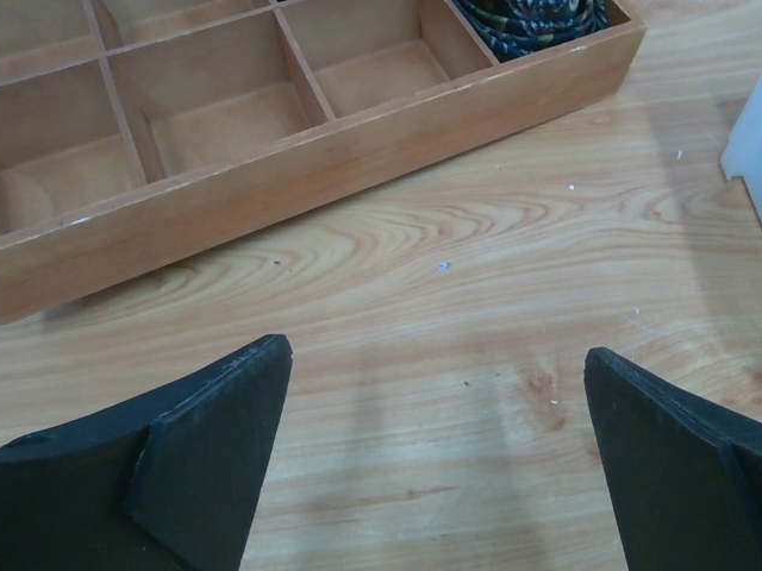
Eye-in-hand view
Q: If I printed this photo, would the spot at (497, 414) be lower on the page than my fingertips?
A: Yes.
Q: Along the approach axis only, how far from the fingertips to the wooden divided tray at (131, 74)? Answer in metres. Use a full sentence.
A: Depth-wise, along the approach, the wooden divided tray at (131, 74) lies in front of the fingers by 0.160 metres.
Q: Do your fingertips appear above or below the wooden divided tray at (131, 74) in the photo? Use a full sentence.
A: The fingertips appear below the wooden divided tray at (131, 74) in the photo.
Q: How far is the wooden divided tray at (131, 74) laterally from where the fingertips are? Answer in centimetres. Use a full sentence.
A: With respect to the gripper tips, the lateral displacement of the wooden divided tray at (131, 74) is 15.5 centimetres left.
